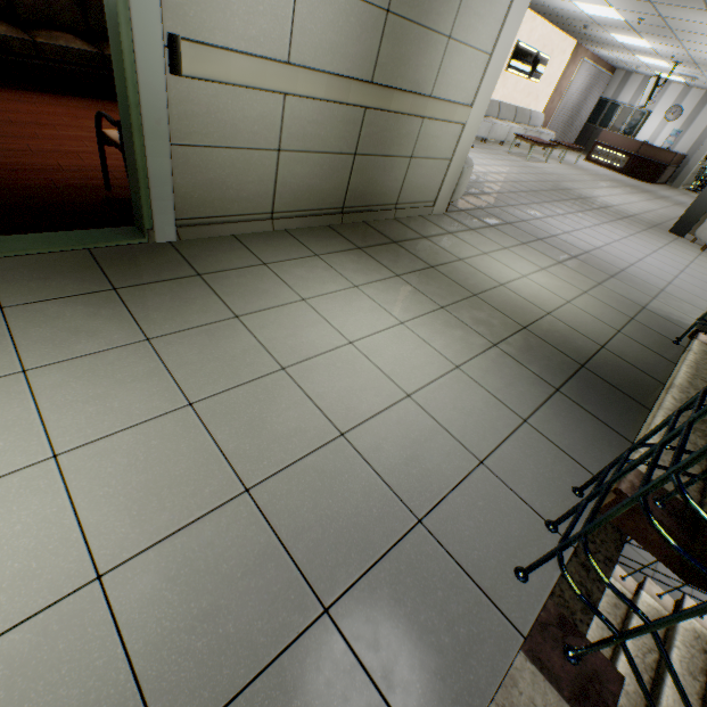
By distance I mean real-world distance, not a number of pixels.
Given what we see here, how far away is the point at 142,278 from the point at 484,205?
5.13 meters

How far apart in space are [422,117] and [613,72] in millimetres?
19699

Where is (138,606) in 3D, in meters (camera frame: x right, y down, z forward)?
(-0.64, 0.75, 1.08)

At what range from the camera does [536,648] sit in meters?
1.26

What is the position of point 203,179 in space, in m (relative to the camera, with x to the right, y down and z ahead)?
(-1.06, -1.23, 2.55)

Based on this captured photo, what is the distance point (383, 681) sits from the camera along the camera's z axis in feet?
3.58

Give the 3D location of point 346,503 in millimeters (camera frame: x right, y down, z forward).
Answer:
(-28, 609, 1477)

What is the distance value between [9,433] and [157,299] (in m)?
1.00

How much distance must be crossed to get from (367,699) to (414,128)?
4.14 meters

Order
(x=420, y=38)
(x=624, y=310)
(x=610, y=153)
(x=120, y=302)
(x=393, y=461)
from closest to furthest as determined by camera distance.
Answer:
(x=393, y=461), (x=120, y=302), (x=420, y=38), (x=624, y=310), (x=610, y=153)

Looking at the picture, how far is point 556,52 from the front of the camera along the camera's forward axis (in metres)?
12.7

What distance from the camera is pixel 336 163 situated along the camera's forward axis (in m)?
3.23

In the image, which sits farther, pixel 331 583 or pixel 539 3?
pixel 539 3

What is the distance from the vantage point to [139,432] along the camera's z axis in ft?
4.88

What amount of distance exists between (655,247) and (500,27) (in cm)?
491

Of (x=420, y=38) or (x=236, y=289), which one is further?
(x=420, y=38)

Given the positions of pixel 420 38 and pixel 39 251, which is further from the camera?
pixel 420 38

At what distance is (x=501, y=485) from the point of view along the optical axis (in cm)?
174

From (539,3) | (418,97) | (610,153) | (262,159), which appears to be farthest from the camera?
(610,153)

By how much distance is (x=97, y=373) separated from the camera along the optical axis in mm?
1643

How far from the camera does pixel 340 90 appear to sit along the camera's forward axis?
2773 millimetres

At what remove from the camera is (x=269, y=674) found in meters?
1.04

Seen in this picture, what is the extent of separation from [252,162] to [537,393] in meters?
2.60
